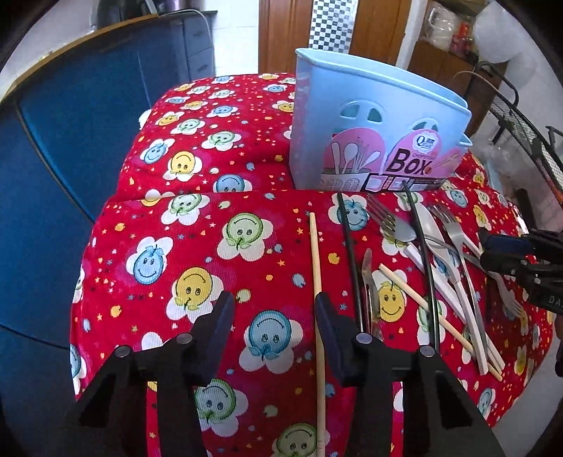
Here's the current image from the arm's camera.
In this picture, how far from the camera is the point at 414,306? 5.2 in
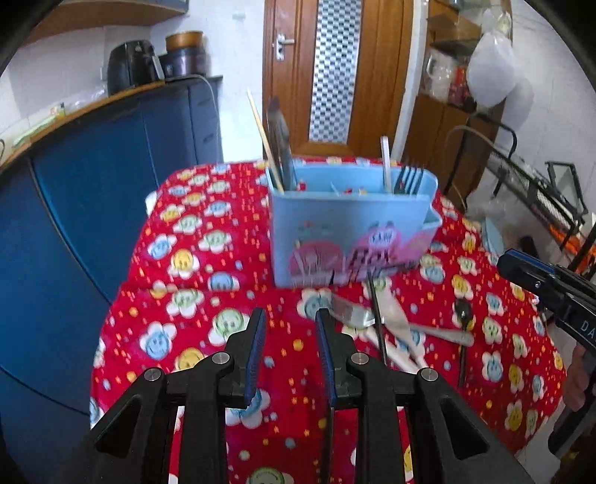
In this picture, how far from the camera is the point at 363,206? 7.0 in
